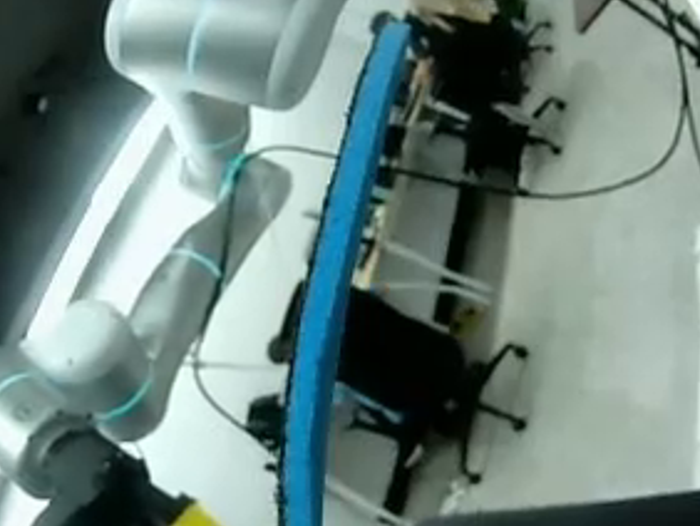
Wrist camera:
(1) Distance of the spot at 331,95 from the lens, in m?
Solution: 4.37
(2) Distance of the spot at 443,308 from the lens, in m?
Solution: 3.66
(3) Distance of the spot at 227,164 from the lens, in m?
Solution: 0.71
